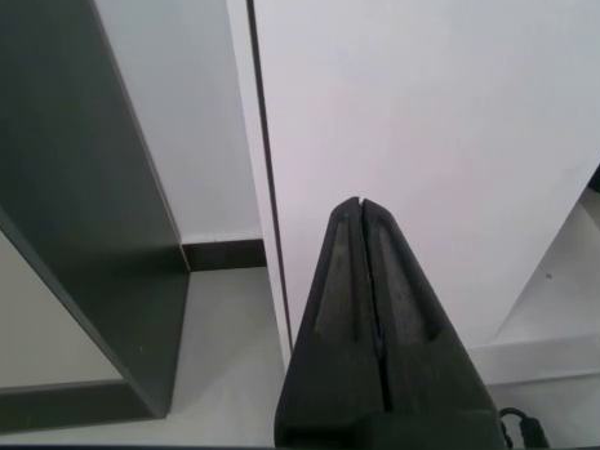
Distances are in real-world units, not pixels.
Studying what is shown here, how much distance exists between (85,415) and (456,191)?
51.5cm

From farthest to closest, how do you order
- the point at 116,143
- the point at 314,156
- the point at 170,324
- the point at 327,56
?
the point at 170,324, the point at 116,143, the point at 314,156, the point at 327,56

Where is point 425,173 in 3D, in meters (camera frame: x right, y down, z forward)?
(0.085, -0.035, 0.281)

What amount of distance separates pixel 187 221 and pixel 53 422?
31.1 centimetres

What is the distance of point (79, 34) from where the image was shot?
0.402m

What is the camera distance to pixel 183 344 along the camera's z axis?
2.096 feet

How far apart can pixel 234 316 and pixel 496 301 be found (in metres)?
0.398

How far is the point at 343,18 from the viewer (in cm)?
20.6

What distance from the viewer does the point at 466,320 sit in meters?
0.433

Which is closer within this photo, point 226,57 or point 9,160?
point 9,160

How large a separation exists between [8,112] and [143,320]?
0.287 metres

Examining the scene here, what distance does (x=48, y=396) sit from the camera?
48.5cm

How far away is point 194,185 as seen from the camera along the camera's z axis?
1.997 ft

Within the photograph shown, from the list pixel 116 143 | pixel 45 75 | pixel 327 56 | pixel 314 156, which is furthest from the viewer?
pixel 116 143

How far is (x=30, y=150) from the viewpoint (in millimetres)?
320

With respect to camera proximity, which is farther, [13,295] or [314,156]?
[13,295]

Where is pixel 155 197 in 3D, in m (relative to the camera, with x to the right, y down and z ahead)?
(-0.195, -0.037, 0.586)

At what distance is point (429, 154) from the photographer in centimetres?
26.9

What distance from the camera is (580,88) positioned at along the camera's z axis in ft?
0.792

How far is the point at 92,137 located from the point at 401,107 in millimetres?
310

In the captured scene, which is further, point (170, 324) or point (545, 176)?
point (170, 324)

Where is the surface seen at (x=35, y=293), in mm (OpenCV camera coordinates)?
(-212, 55, 349)

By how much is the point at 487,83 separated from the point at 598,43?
0.204 ft
